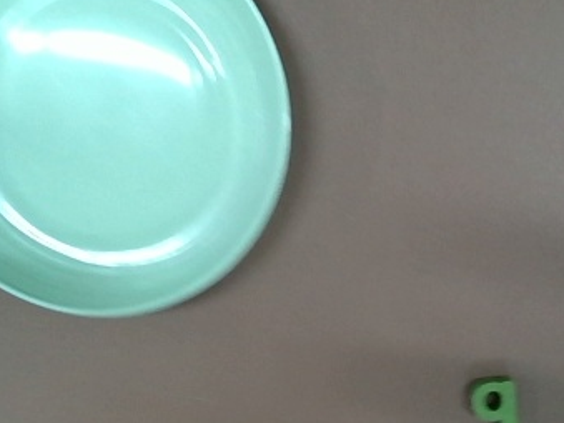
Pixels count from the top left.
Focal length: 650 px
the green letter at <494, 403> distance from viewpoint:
35.2 cm
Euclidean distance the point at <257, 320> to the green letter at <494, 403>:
14.4 cm
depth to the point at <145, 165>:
35.4 cm
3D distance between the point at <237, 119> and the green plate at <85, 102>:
8.0 cm
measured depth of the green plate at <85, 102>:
35.4 cm
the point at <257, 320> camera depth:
36.3 cm
